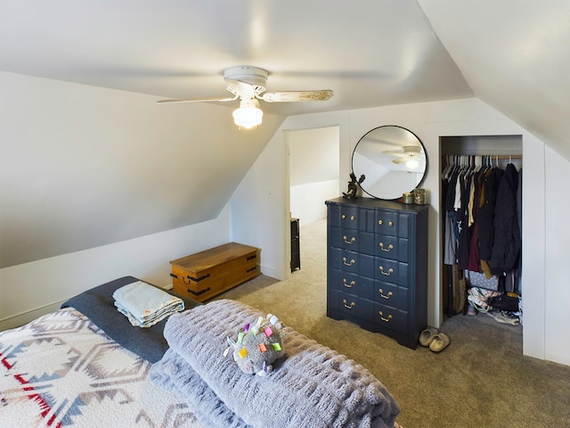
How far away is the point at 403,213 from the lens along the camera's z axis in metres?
2.70

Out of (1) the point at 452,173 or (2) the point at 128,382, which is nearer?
(2) the point at 128,382

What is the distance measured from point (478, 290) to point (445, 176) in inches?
46.5

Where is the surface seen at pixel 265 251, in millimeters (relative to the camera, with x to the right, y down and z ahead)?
(-247, 476, 4309)

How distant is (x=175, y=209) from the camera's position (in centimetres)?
374

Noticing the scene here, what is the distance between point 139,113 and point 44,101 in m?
0.59

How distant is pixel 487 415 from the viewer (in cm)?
204

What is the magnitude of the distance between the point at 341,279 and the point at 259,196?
5.28 feet

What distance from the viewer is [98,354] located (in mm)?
1646

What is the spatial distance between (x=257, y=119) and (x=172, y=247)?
2555 millimetres

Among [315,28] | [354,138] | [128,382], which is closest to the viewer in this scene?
[315,28]

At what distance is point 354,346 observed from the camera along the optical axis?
2.80 meters

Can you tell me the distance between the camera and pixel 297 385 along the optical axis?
1077 mm

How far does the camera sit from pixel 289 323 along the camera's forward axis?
10.5 ft

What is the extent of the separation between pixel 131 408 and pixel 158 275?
272 cm

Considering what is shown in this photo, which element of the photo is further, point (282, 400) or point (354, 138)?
point (354, 138)

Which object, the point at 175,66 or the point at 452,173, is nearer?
the point at 175,66

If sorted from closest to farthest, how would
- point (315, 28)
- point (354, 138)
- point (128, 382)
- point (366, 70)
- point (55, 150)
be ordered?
point (315, 28) → point (128, 382) → point (366, 70) → point (55, 150) → point (354, 138)

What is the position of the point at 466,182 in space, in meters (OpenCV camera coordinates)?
(1.58, -0.28, 2.92)

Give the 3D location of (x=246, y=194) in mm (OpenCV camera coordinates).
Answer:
(-507, -251, 4375)

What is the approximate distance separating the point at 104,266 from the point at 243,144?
1.91 metres

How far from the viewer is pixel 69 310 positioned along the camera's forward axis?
83.2 inches

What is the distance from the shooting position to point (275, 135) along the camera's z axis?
3.92 m
